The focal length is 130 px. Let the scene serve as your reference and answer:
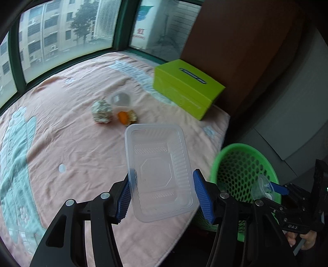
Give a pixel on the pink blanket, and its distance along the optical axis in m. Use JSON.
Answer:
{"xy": [72, 143], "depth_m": 0.233}

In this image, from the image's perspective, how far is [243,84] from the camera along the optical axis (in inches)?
13.94

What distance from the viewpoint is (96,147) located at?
24.9 centimetres

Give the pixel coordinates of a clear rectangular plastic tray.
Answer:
(158, 170)

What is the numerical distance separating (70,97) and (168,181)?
399mm

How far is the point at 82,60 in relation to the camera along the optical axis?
18.19 inches

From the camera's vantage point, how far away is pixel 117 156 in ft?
0.820

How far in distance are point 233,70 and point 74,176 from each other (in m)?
0.549

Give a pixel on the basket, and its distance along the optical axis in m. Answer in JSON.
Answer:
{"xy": [244, 162], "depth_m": 0.350}

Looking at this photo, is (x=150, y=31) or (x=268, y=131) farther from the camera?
(x=150, y=31)

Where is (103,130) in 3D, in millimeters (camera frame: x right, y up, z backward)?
(-142, 21, -277)

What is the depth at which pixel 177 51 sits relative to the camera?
95.5 cm

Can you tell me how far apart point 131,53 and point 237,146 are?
736mm

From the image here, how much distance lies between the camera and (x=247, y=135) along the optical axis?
26.51 inches

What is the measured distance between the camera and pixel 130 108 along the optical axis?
33.9 centimetres

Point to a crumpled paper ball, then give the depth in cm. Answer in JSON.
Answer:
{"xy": [102, 112], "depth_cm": 25.1}

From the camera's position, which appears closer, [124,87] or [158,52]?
[124,87]

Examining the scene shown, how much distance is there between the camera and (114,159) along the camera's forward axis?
0.246 metres

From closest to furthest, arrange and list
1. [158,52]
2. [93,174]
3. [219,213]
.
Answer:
1. [219,213]
2. [93,174]
3. [158,52]

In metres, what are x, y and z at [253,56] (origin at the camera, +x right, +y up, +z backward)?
(0.297, 0.274, -0.268)

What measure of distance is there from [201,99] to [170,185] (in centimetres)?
27.8

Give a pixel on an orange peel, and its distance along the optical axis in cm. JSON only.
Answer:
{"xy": [126, 117], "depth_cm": 28.7}

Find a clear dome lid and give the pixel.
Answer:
[121, 99]
